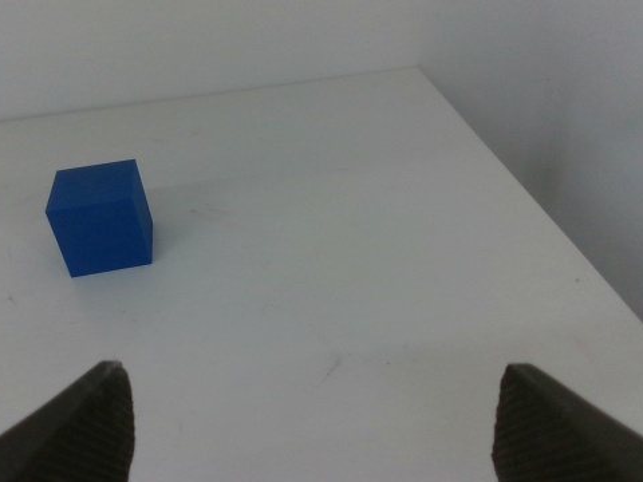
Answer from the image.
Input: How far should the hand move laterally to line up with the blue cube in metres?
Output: left by 0.115 m
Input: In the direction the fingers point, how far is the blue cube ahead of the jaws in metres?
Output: 0.243 m
